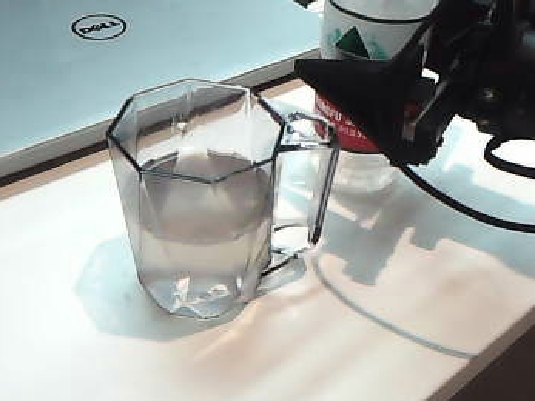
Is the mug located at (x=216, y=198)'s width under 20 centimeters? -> Yes.
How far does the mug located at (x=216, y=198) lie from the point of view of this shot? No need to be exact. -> The depth of the mug located at (x=216, y=198) is 30 centimeters.
